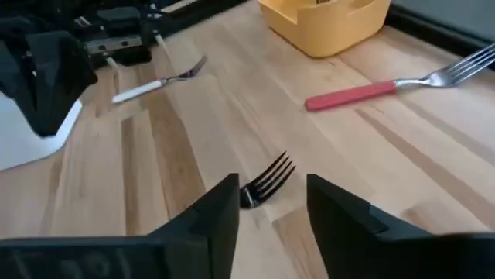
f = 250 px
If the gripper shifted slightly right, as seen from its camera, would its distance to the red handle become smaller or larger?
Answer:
Smaller.
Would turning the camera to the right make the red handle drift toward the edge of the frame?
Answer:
No.
